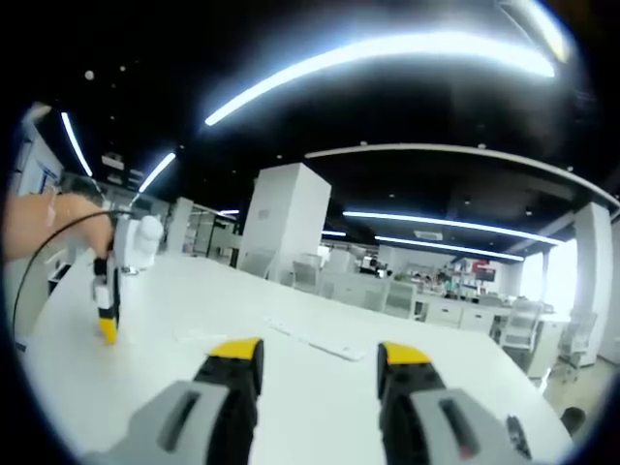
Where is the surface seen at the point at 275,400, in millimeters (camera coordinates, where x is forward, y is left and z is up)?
(208, 56, -197)

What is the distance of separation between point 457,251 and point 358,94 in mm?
4457

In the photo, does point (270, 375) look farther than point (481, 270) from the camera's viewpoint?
No

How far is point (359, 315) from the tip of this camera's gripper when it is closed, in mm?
795

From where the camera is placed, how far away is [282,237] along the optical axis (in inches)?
126.84

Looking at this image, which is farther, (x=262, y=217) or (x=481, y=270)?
(x=481, y=270)

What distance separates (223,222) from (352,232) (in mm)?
3673

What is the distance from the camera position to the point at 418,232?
185.98 inches

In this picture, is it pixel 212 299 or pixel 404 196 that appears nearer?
pixel 212 299

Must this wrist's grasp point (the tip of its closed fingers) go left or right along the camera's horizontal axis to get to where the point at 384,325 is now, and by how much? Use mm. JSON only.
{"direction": "right", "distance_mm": 245}

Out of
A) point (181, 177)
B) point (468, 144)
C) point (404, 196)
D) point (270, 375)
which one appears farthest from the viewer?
point (181, 177)

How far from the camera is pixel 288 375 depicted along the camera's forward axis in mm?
282

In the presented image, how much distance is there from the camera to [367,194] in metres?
4.189

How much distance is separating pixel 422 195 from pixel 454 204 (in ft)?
2.431

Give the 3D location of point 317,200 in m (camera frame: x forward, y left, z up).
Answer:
(3.893, 0.026, 0.966)

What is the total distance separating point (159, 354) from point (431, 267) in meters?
5.380

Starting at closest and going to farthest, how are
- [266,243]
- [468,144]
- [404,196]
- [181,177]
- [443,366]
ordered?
[443,366], [468,144], [266,243], [404,196], [181,177]

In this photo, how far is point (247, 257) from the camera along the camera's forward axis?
214.6 cm

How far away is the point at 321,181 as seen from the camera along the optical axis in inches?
155.58

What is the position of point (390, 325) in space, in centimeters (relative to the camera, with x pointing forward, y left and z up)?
(75.3, -29.4, -30.7)

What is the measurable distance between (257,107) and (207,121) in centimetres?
78.7

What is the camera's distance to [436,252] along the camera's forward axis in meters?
4.650

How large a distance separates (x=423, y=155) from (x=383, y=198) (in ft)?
5.724

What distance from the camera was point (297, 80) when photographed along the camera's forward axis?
1707 mm

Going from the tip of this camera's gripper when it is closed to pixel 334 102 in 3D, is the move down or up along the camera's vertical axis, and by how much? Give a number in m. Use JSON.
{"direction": "up", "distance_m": 1.827}

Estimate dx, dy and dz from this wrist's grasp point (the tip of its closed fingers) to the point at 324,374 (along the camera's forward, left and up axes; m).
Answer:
(0.178, 0.002, -0.161)

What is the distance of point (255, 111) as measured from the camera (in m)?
2.283
